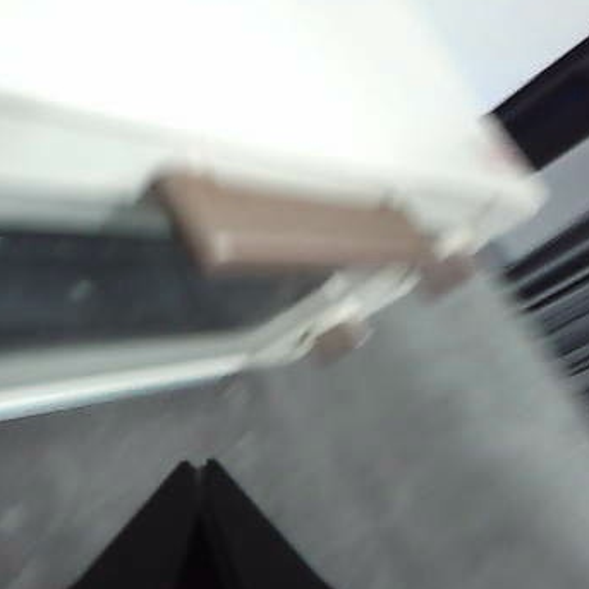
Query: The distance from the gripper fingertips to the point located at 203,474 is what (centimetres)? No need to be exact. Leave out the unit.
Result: 1
